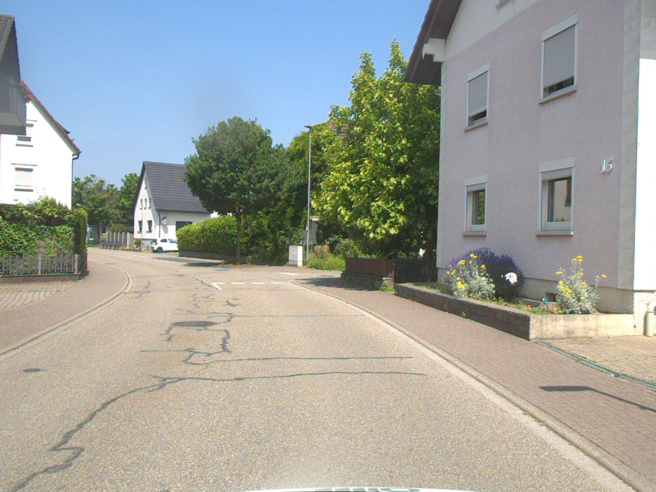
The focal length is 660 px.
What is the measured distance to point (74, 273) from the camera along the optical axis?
24.3 m

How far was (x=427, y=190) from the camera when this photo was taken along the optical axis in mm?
19704

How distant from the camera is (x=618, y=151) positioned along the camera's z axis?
11.5m

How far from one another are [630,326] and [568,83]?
210 inches

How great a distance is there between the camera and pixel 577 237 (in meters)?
12.6

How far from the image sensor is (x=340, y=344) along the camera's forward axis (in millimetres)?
10306

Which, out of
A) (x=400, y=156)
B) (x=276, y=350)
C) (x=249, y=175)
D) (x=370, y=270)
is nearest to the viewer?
(x=276, y=350)

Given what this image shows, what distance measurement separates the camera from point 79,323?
1290cm

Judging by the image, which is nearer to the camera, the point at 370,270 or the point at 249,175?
the point at 370,270

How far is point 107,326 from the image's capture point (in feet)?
40.8

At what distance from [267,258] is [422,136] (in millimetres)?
22443

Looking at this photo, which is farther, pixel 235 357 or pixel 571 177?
pixel 571 177

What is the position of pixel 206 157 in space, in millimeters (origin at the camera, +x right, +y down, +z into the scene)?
(-6673, -4667, 36471)

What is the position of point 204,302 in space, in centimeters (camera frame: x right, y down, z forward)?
(-325, 142, 1743)

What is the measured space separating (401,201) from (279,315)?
23.6 ft

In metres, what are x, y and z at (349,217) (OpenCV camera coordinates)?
(0.68, -0.86, 21.27)

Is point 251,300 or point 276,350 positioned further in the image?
point 251,300

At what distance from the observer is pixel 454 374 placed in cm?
811

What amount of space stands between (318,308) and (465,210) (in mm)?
4777

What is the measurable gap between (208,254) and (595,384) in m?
47.6

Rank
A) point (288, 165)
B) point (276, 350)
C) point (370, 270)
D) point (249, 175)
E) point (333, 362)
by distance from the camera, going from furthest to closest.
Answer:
point (288, 165) > point (249, 175) > point (370, 270) > point (276, 350) > point (333, 362)

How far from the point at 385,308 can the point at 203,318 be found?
14.2ft

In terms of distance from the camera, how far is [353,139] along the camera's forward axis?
972 inches
